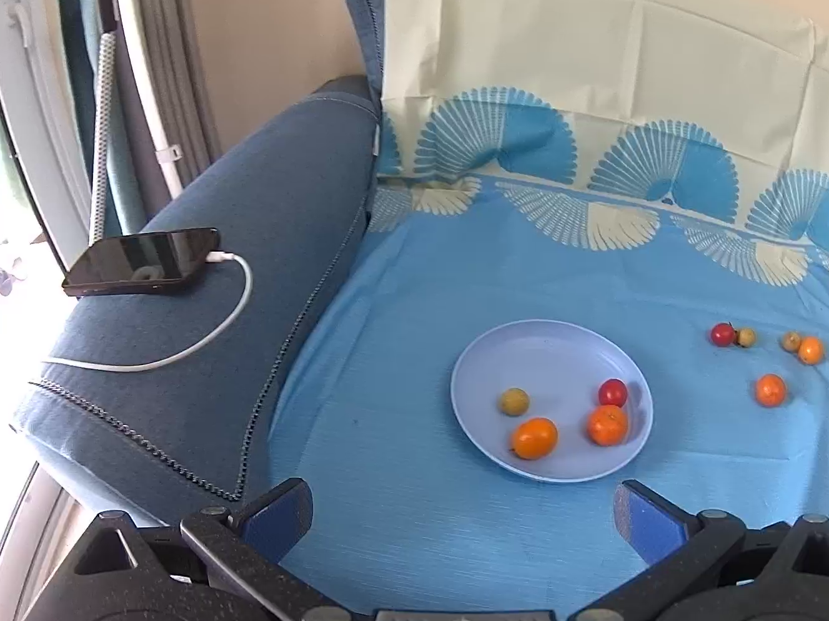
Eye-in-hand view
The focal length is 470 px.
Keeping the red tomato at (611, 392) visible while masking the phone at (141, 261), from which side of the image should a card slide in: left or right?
Left.

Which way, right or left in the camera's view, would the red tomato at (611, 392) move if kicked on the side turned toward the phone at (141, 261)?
Right.

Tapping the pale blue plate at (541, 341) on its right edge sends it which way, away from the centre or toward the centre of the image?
Toward the centre.

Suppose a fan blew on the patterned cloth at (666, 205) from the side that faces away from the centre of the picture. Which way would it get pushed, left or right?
Left.

